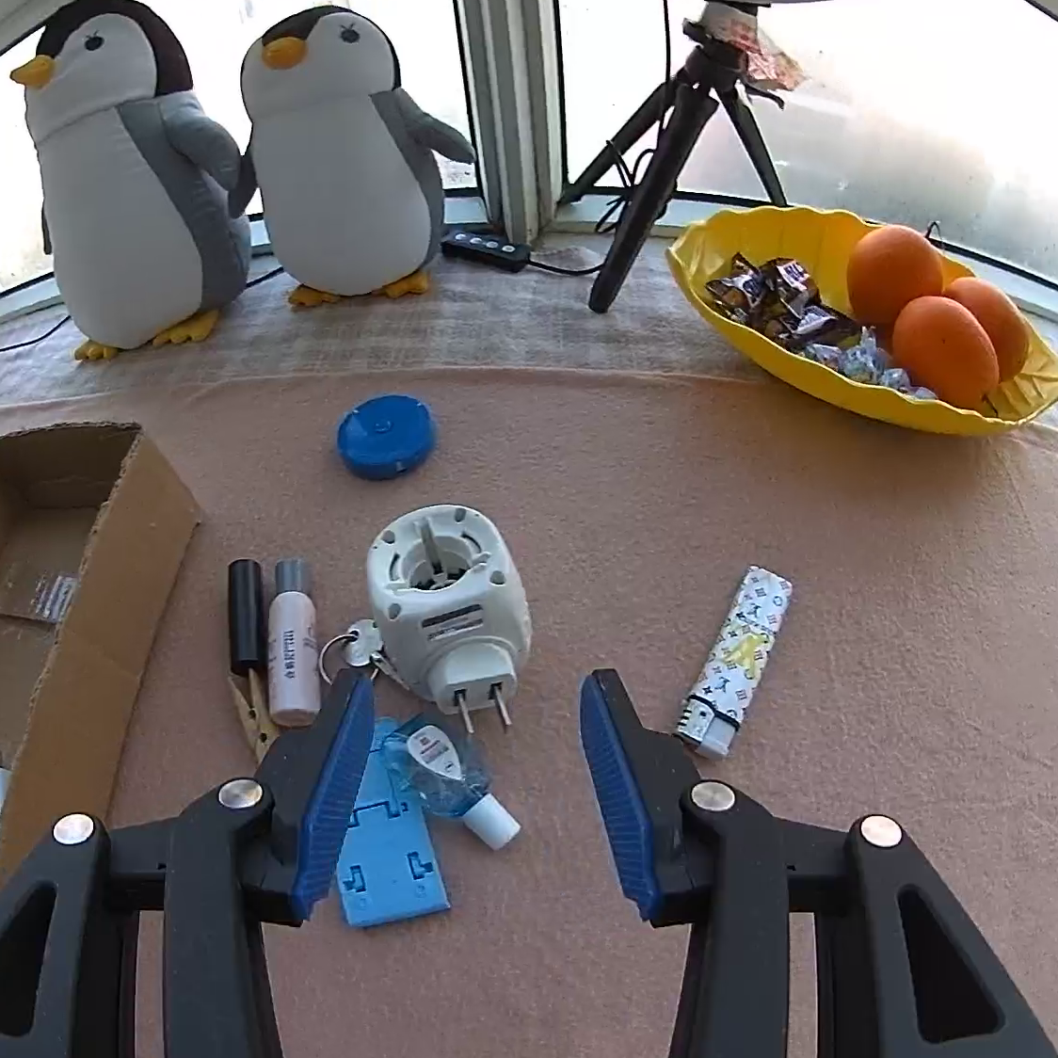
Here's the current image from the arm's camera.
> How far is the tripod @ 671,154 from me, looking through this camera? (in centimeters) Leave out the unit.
27.1
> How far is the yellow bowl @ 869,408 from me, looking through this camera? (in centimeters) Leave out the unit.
23.6
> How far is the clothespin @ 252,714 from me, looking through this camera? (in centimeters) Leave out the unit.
21.1
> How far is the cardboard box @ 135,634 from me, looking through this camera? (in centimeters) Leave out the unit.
22.3
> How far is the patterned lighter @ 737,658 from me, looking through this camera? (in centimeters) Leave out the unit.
20.2
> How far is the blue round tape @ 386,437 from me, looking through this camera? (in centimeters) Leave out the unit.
28.1
